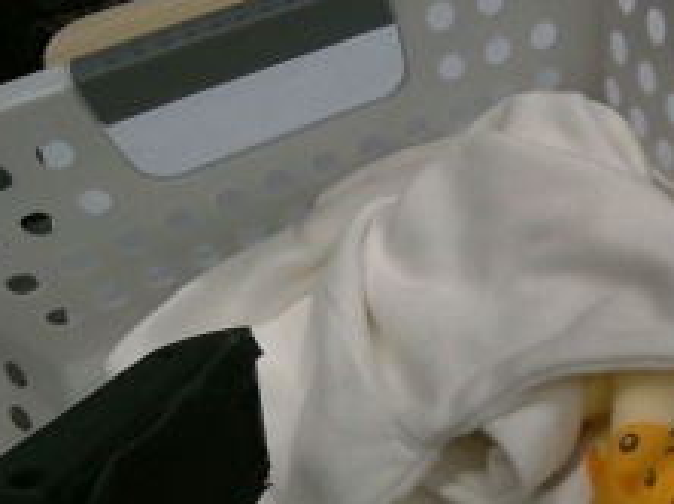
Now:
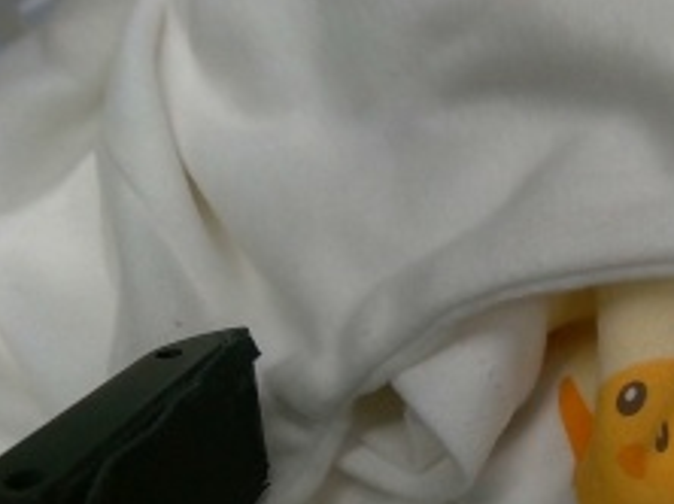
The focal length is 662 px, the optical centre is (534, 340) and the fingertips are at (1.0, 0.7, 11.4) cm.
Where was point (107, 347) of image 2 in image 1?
[299, 409]
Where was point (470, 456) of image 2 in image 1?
[526, 473]
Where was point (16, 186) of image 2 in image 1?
[255, 314]
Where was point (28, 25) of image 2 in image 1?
[288, 224]
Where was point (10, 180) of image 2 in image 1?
[253, 310]
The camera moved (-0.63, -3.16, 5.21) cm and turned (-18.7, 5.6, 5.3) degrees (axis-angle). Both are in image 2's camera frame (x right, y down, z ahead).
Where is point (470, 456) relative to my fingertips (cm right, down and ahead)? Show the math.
Same point in image 1: (526, 473)
Lens distortion: small
Without the rotation = (526, 473) rotated by (18.7, -5.6, -5.3) degrees = (463, 258)
Shift in y = 258 - 456 = -198 px
Pixels from centre = 258 - 340 = -82 px
Depth = (focal length * move down - pixels from centre * move ahead) / shift = (662 * (-3.16) - (-82) * 5.21) / (-198) = (-2091.92 - (-427.22)) / (-198) = -1664.7 / (-198) = 8.4 cm
Right of the camera = (x - centre x) * depth / focal length = (470 - 534) * 8.4 / 662 = -0.8 cm
Down from the camera = (y - centre y) * depth / focal length = (456 - 340) * 8.4 / 662 = 1.5 cm
From the fingertips = (right, down, depth) - fingertips = (-0.8, 1.5, 8.4) - (1.0, 0.7, 11.4) = (-1.8, 0.8, -3.0) cm
If I closed now, would that point be between the fingertips? maybe
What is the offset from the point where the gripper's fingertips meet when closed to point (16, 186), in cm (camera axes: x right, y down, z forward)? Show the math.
Same point in image 1: (255, 314)
Lens distortion: small
Without the rotation = (255, 314) rotated by (18.7, -5.6, -5.3) degrees = (141, 113)
Shift in x = 141 - 16 = 125 px
Pixels from centre = 141 - 534 = -393 px
Depth = (focal length * move right - pixels from centre * move ahead) / shift = (662 * (-0.63) - (-393) * 5.21) / 125 = (-417.06 - (-2047.53)) / 125 = 1630.47 / 125 = 13.0 cm
Right of the camera = (x - centre x) * depth / focal length = (16 - 534) * 13.0 / 662 = -10.2 cm
Down from the camera = (y - centre y) * depth / focal length = (186 - 340) * 13.0 / 662 = -3.0 cm
From the fingertips = (right, down, depth) - fingertips = (-10.2, -3.0, 13.0) - (1.0, 0.7, 11.4) = (-11.2, -3.7, 1.6) cm
If I closed now, would that point be between the fingertips? no
